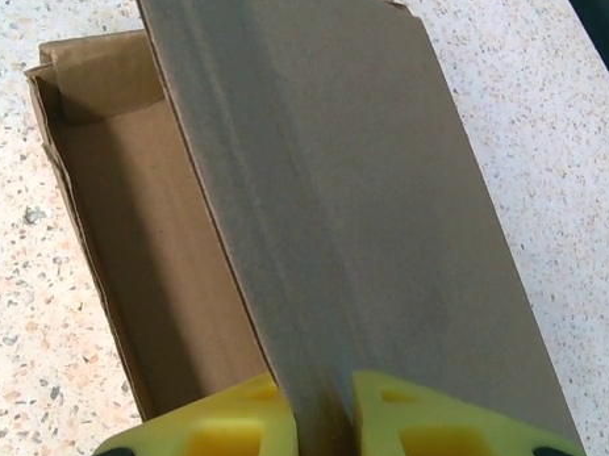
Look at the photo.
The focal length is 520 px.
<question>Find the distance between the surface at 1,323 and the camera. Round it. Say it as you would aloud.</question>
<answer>Twenty-one centimetres.</answer>
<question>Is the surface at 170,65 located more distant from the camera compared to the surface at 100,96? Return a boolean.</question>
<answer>False</answer>
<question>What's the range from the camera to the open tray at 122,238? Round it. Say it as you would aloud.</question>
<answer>Twenty-two centimetres.</answer>
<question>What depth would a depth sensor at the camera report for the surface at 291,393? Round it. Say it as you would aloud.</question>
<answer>Eight centimetres.</answer>
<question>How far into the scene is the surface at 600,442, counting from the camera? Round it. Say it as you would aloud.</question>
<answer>Thirty-three centimetres.</answer>
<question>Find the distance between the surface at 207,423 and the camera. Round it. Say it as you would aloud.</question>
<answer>Seven centimetres.</answer>
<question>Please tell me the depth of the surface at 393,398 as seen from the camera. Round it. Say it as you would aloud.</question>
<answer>Eight centimetres.</answer>
